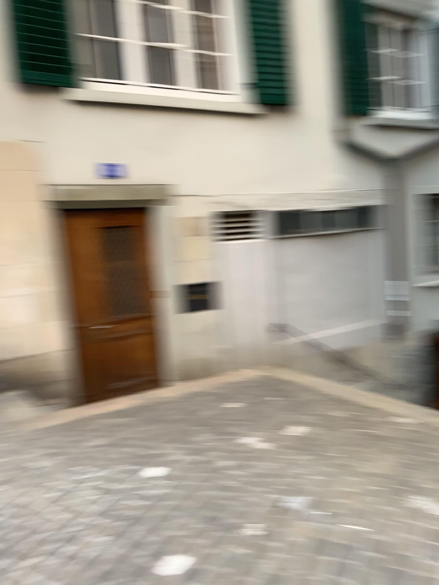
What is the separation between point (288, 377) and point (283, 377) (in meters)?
0.04

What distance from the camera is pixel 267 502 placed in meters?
2.35

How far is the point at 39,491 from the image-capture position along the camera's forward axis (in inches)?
102

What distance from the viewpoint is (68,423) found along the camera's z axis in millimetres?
3662

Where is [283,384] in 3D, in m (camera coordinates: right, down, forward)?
(0.59, 0.89, 4.46)

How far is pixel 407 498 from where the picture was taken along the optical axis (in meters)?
2.33

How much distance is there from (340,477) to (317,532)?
501 mm

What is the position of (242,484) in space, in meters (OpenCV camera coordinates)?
(0.12, 1.03, 2.54)

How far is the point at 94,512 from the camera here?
237cm

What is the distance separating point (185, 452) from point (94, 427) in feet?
2.89

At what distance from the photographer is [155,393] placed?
4.36 metres

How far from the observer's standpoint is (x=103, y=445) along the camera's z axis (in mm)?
3160

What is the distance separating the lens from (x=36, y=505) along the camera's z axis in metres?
2.47

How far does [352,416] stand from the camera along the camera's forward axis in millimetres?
3471

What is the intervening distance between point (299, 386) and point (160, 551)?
2.48m

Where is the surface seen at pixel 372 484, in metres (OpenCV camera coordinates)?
(0.78, 1.00, 2.46)
